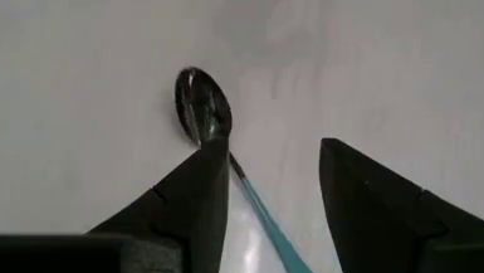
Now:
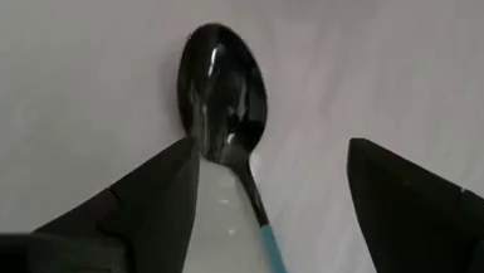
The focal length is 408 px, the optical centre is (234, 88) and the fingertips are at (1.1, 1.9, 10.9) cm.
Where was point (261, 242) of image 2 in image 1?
[244, 193]
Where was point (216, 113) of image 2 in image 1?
[199, 110]
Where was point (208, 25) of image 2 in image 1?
[188, 68]
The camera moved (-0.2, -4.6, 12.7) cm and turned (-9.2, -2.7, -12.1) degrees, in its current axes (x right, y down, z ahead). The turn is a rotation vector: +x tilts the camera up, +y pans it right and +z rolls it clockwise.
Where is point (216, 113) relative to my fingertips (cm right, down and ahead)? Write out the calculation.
In image 1: (199, 110)
Lens distortion: small
With the camera's turn undone = (199, 110) rotated by (9.2, 2.7, 12.1) degrees = (221, 39)
Parallax in y = 39 - 113 = -74 px
Pixels from centre = 39 - 88 = -49 px
Depth = (focal length · move down - pixels from centre · move ahead) / parallax = (408 · (-4.6) - (-49) · 12.7) / (-74) = (-1876.8 - (-622.3)) / (-74) = -1254.5 / (-74) = 17.0 cm
Right of the camera = (x - centre x) · depth / focal length = (216 - 234) · 17.0 / 408 = -0.8 cm
Down from the camera = (y - centre y) · depth / focal length = (113 - 88) · 17.0 / 408 = 1.0 cm
Offset = (right, down, depth) - fingertips = (-0.8, 1.0, 17.0) - (1.1, 1.9, 10.9) = (-1.9, -0.9, 6.1) cm
If I closed now, would that point be between the fingertips? no
